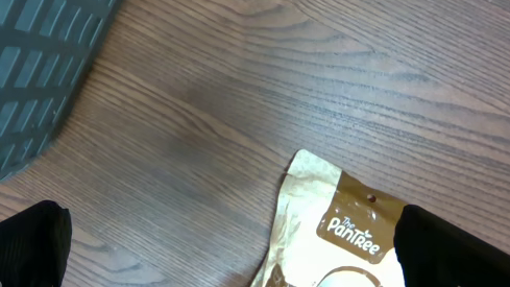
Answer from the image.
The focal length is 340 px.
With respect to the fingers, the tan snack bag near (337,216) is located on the right.
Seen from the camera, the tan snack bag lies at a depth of 11.5 in.
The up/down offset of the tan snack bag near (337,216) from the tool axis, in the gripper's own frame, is 5.7 in down.
